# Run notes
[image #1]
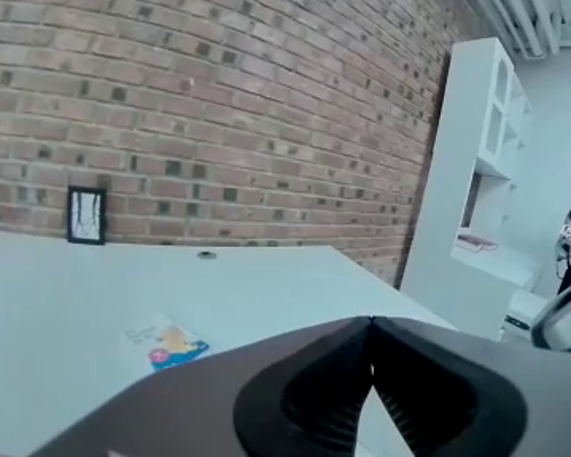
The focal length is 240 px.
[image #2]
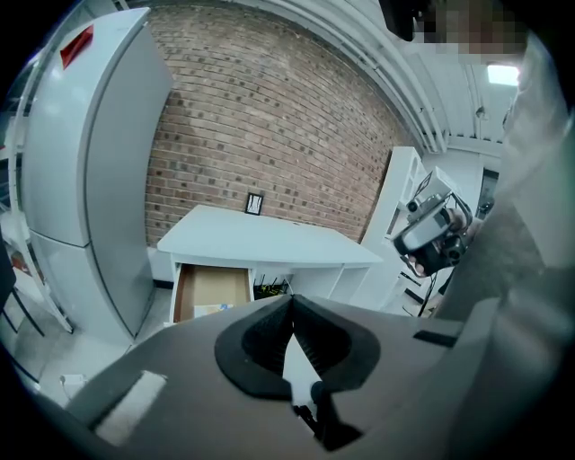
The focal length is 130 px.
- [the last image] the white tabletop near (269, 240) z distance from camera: 63.7 cm
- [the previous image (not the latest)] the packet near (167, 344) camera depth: 38.2 cm
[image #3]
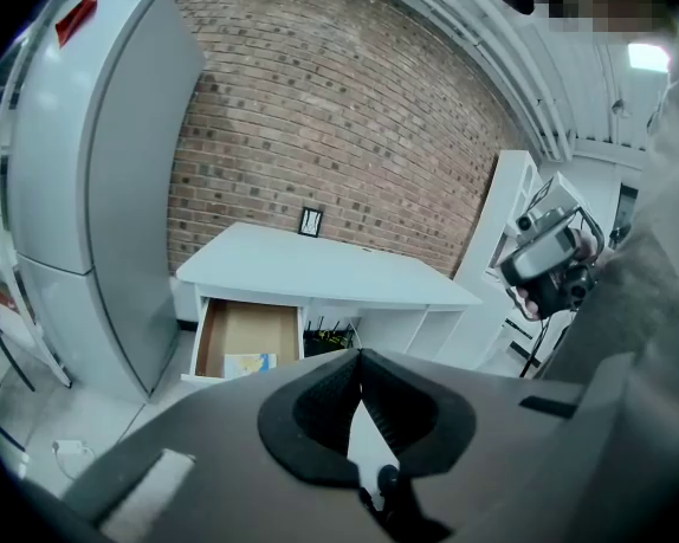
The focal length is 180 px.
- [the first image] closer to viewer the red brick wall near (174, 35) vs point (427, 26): the red brick wall near (174, 35)
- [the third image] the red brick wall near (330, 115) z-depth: 74.4 cm
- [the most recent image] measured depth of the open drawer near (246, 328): 57.3 cm
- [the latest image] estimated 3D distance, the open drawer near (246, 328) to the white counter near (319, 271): 32.1 cm
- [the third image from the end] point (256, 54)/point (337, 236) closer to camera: point (256, 54)
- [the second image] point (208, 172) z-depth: 78.3 cm
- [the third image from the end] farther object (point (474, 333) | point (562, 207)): point (562, 207)
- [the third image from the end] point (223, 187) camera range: 79.8 cm
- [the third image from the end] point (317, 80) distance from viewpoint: 78.1 cm
